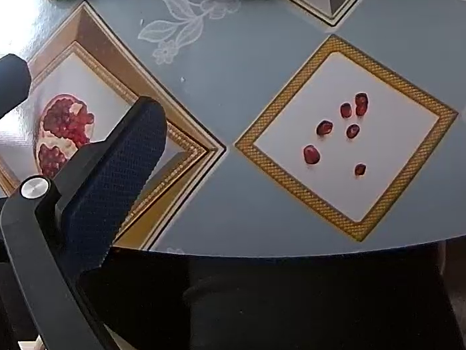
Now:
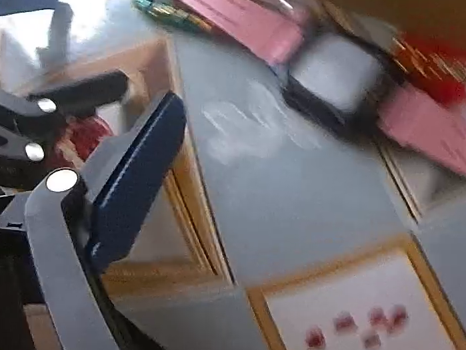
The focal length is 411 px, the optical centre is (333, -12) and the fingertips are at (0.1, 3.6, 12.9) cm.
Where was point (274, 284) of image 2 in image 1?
[256, 130]
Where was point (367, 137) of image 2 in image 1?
out of view
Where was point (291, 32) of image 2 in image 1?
out of view
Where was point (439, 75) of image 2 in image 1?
out of view
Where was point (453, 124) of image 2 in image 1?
out of view
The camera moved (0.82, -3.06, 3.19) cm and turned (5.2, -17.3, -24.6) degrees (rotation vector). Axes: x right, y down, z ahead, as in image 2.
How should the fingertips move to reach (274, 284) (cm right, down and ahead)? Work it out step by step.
In image 1: (256, 130)
Lens distortion: too large to triangulate
Depth ≈ 8.5 cm
Right of the camera ≈ -1.5 cm
Down from the camera ≈ 7.6 cm
Offset = (right, down, depth) − fingertips = (-1.5, 7.6, 8.5) − (0.1, 3.6, 12.9) = (-1.6, 4.0, -4.4) cm
Between the fingers? no
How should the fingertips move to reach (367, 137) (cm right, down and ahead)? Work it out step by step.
In image 1: out of view, so can't triangulate
Depth ≈ 11.3 cm
Right of the camera ≈ 1.0 cm
Down from the camera ≈ 4.3 cm
Offset = (right, down, depth) − fingertips = (1.0, 4.3, 11.3) − (0.1, 3.6, 12.9) = (0.9, 0.7, -1.6) cm
Between the fingers? yes
